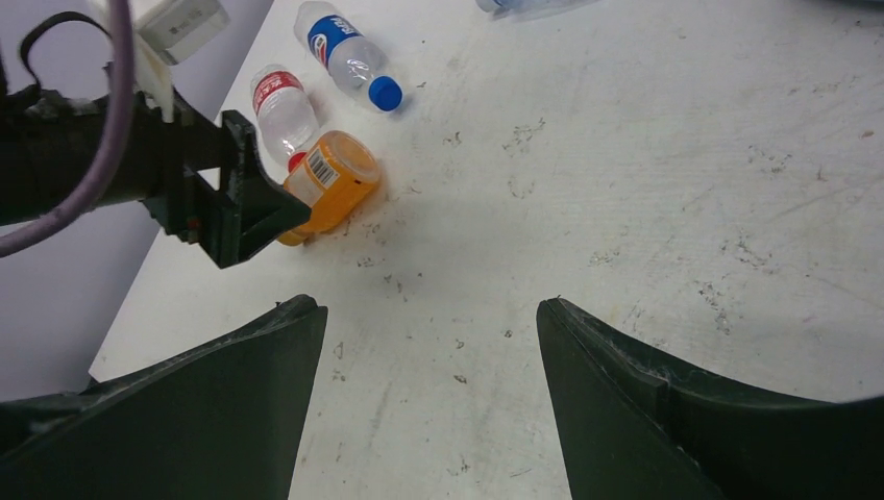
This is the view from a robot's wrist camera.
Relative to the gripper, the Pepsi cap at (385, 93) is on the left.
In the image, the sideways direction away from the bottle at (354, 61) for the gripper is right.
